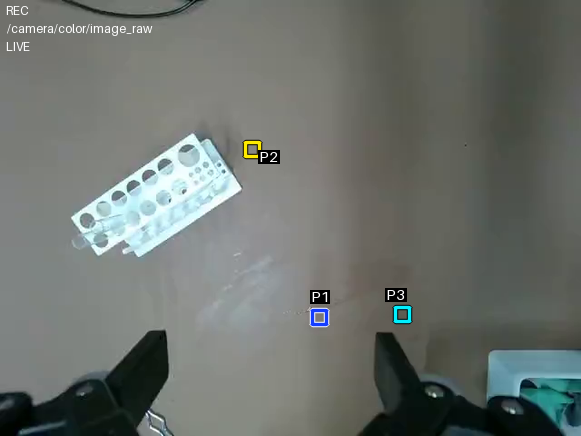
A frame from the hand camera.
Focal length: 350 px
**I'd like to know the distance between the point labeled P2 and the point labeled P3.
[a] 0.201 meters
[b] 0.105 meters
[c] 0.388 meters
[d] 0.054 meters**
[c]

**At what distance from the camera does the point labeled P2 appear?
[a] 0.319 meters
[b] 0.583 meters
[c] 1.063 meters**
[b]

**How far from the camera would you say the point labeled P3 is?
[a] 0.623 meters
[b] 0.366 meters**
[a]

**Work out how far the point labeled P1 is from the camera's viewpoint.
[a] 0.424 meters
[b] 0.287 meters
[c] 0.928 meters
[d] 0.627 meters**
[d]

